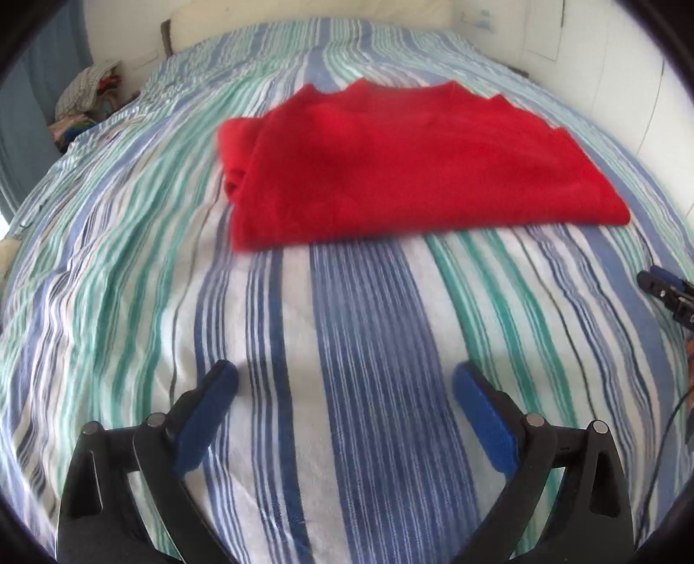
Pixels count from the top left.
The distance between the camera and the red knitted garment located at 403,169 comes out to 16.2 centimeters.
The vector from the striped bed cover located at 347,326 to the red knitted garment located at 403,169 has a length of 11.1 centimeters.
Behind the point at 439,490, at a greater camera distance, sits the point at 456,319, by 4.3 centimeters.
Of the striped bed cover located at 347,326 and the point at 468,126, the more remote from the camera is the point at 468,126.
